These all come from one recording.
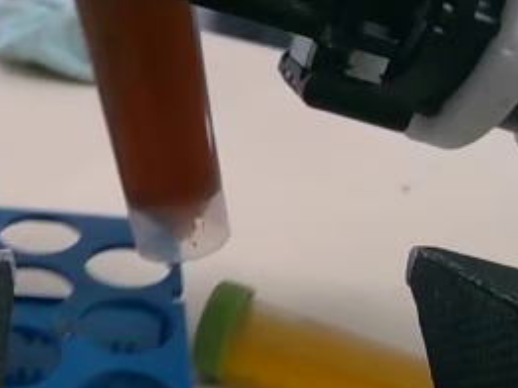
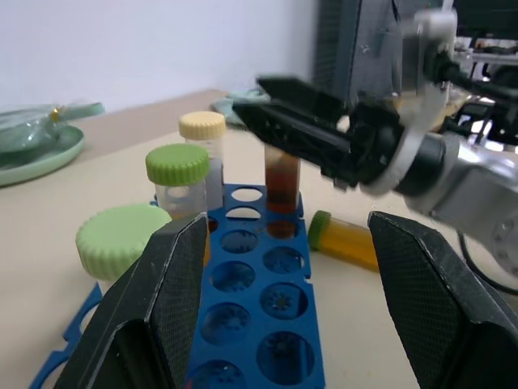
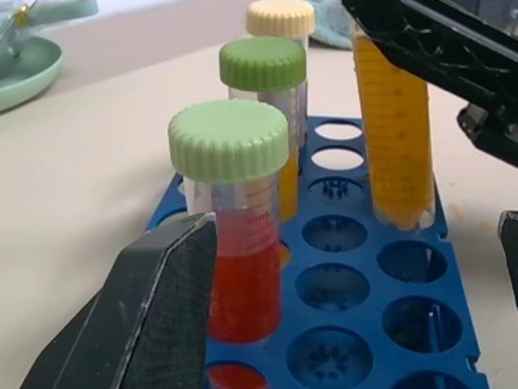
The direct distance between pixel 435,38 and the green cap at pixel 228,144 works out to 9 centimeters.
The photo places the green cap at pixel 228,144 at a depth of 15 centimeters.
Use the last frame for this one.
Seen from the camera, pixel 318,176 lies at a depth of 28 centimeters.
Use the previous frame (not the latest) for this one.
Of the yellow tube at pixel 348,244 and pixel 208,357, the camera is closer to pixel 208,357.
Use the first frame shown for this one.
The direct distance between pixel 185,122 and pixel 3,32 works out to 42 centimeters.
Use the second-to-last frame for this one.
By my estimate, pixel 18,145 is 39 centimeters from the camera.
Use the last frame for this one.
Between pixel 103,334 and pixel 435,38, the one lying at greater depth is pixel 435,38.
